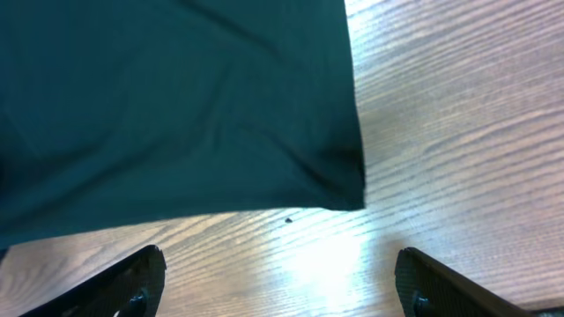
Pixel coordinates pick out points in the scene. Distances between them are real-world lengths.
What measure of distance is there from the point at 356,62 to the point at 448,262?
22.6cm

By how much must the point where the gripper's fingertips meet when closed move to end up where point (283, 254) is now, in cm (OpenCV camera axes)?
(0.5, 7.8, 23.5)

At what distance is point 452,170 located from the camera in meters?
0.267

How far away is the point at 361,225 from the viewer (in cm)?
30.1

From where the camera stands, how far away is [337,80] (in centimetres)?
26.3

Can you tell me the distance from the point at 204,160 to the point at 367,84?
0.185 m

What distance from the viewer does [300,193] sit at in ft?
0.994

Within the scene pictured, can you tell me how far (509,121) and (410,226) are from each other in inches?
5.14

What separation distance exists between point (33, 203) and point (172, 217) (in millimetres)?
195

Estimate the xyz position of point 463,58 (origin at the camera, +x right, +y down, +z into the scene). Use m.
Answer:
(0.156, -0.083, 0.239)

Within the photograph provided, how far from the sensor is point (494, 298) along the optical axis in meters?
0.061

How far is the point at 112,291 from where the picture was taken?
0.218 ft

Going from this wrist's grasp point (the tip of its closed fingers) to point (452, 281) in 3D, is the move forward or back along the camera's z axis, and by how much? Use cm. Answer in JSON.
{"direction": "back", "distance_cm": 2.8}

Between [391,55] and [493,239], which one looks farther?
[493,239]

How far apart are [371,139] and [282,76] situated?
0.104 meters

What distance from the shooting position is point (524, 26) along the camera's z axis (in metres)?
0.225

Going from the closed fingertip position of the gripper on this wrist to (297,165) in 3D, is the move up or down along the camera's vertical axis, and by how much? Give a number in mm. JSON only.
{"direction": "up", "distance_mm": 27}

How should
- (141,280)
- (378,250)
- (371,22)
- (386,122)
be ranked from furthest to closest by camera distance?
(378,250)
(386,122)
(371,22)
(141,280)

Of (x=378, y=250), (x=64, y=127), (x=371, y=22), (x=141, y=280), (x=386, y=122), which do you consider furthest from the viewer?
(x=64, y=127)

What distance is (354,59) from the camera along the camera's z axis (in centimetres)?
25.5

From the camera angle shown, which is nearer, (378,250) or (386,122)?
(386,122)

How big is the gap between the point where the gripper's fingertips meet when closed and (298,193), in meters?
0.210

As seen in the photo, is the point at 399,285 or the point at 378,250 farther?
the point at 378,250

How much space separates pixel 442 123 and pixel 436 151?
0.085 feet

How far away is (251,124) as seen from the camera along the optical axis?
29.1 cm

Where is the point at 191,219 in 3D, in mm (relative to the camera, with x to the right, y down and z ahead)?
(-105, 74, 340)

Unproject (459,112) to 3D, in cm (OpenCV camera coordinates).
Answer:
(16.0, -4.0, 25.2)
